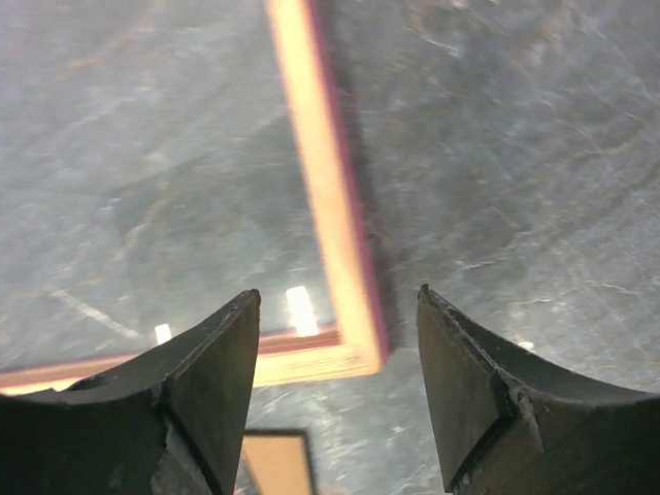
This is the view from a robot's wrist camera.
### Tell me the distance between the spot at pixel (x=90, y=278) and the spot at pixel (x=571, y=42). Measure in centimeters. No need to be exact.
Around 27 cm, point to point.

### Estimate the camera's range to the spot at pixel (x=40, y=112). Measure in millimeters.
It's 257 mm away.

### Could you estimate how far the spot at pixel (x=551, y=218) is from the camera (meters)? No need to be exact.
Looks like 0.18 m.

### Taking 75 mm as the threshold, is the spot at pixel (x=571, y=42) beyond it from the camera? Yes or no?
yes

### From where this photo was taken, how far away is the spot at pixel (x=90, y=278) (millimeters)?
Estimated at 258 mm.

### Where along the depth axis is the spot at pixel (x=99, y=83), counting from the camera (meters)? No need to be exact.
0.24 m.

